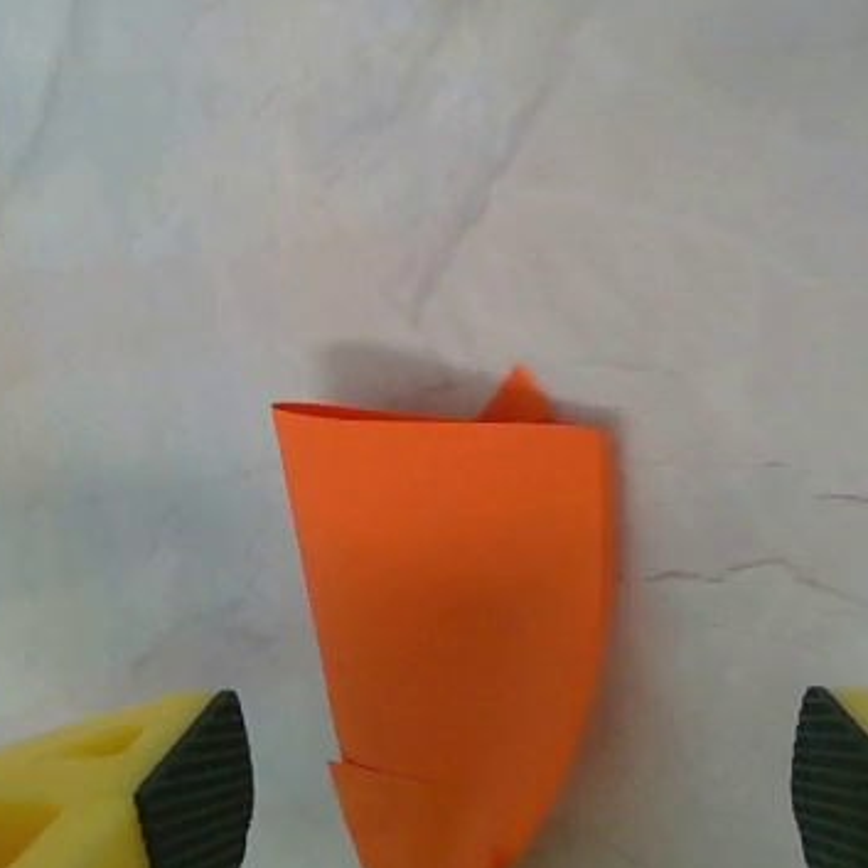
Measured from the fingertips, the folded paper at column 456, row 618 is 0.130 meters away.
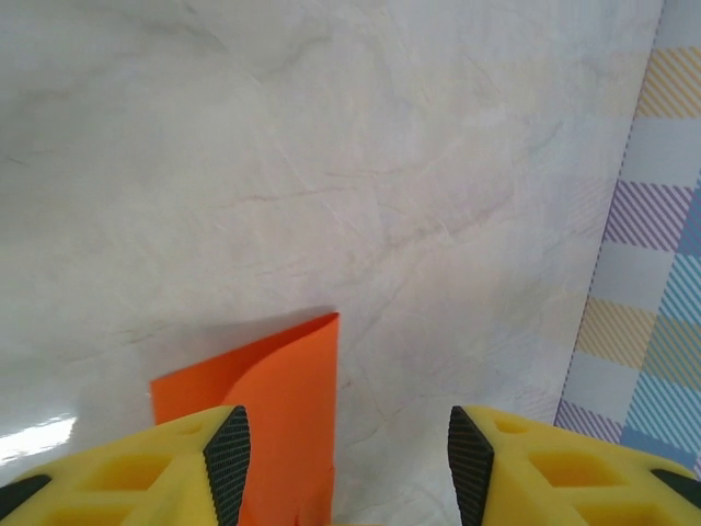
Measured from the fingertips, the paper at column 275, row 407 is 0.115 meters away.
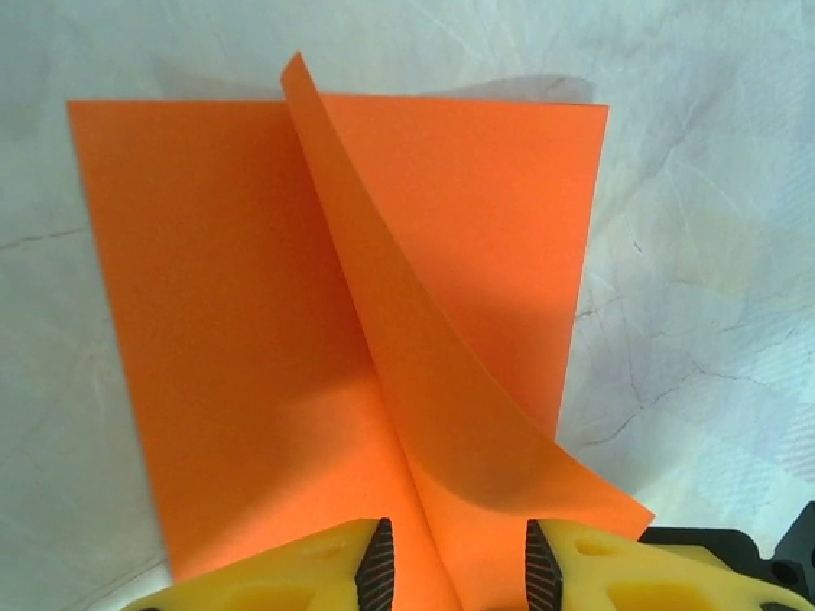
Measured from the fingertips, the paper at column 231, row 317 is 0.051 meters away.
